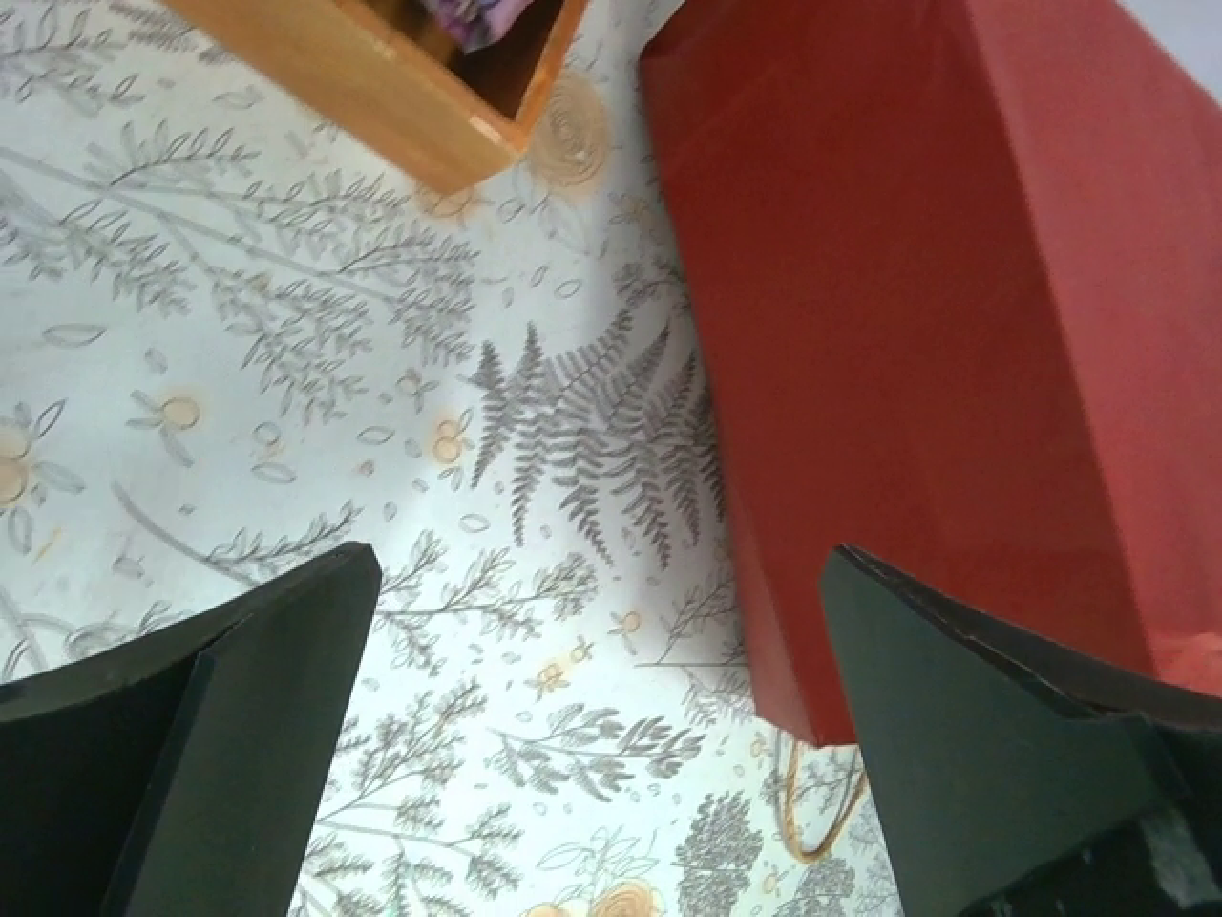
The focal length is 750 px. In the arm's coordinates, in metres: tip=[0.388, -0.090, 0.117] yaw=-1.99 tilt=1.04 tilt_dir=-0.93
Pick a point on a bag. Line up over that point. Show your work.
Bag: at (944, 209)
Where the gripper would land: (381, 521)
Offset right in the image ≈ 0.094 m
Offset up in the image ≈ 0.086 m
Image right, in the arm's axes = (cos(yaw), sin(yaw)) = (cos(-1.99), sin(-1.99)) = (-0.407, -0.913)
Image up, in the arm's axes = (-sin(yaw), cos(yaw)) = (0.913, -0.407)
Move = offset right · image right + offset up · image up = 0.094 · (-0.407, -0.913) + 0.086 · (0.913, -0.407) = (0.040, -0.121) m
New position = tip + move = (0.388, -0.090) + (0.040, -0.121) = (0.428, -0.211) m
Distance to move = √(0.040² + (-0.121)²) = 0.127 m
Lined up before moving (within 0.02 m)? 0.127 ≥ 0.02, so no
